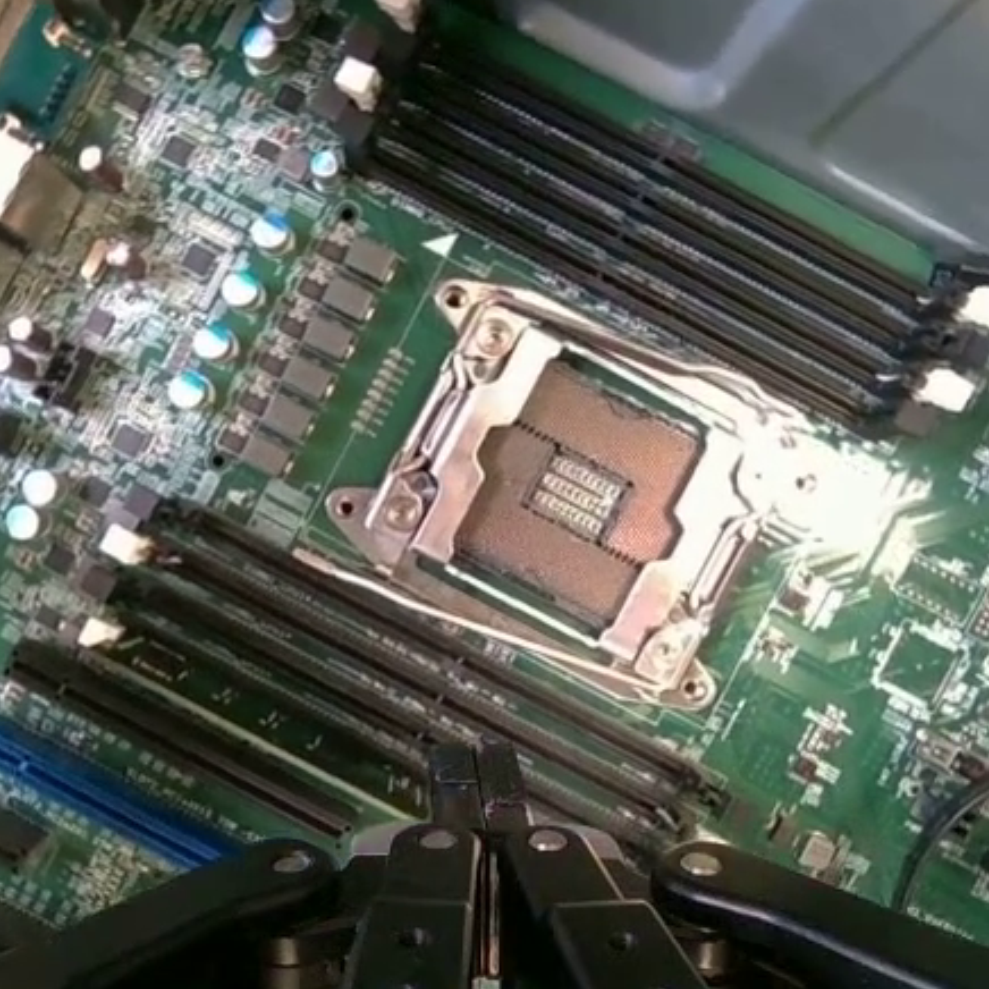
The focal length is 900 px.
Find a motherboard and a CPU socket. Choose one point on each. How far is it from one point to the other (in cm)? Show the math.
Motherboard: pixel (420, 395), depth ≈ 21.1 cm
CPU socket: pixel (581, 486), depth ≈ 21.0 cm
Offset in the image plane ≈ 4.3 cm
Depth offset = 21.1 - 21.0 = 0.1 cm
Distance = √(offset in the image plane² + depth offset²) = √(4.3² + 0.1²) = 4.3 cm
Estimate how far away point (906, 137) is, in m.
0.180
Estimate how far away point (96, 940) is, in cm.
8.6
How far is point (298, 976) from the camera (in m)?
0.098
